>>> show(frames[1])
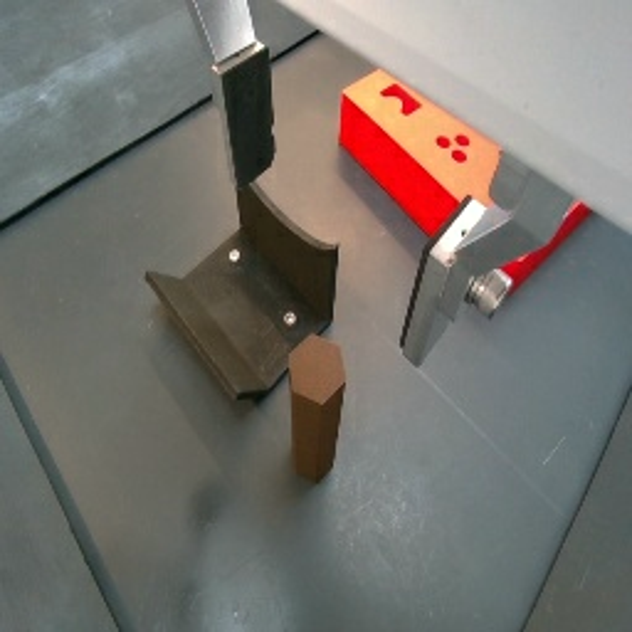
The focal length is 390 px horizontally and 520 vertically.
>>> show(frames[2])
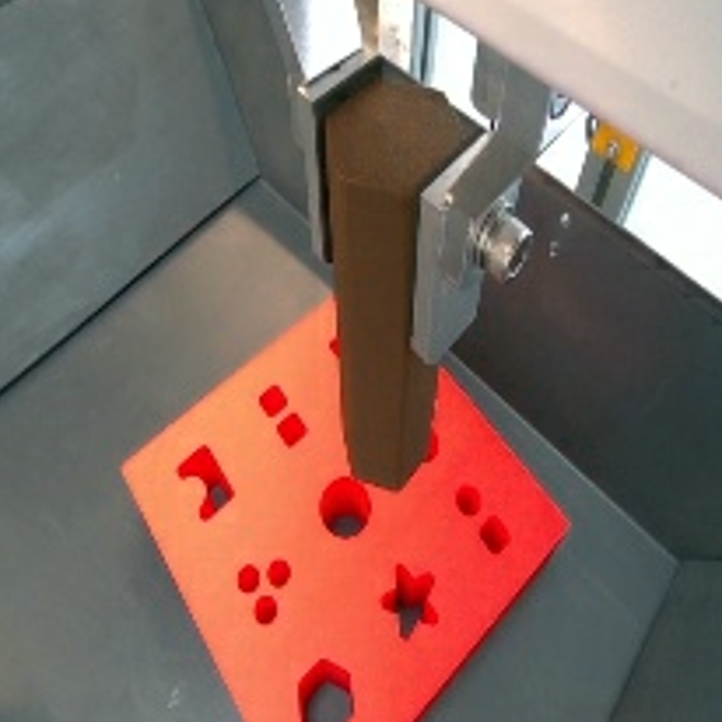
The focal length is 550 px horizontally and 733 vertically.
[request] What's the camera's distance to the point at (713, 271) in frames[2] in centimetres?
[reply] Approximately 61.8 cm
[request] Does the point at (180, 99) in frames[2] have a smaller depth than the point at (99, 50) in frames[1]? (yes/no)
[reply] No
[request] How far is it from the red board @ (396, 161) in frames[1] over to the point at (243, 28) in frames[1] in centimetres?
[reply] Approximately 27.7 cm
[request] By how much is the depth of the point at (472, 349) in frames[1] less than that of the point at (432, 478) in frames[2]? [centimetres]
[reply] 6.2 cm
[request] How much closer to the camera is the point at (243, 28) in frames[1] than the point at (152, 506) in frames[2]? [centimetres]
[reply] 24.2 cm
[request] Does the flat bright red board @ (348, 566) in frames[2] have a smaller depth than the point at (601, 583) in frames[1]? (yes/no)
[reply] No
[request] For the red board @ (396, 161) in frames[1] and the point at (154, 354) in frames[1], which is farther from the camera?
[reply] The red board @ (396, 161) in frames[1]
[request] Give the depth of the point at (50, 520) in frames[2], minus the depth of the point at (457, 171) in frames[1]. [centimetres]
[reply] 7.0 cm
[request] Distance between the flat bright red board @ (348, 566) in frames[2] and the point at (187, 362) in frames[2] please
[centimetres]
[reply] Approximately 22.3 cm
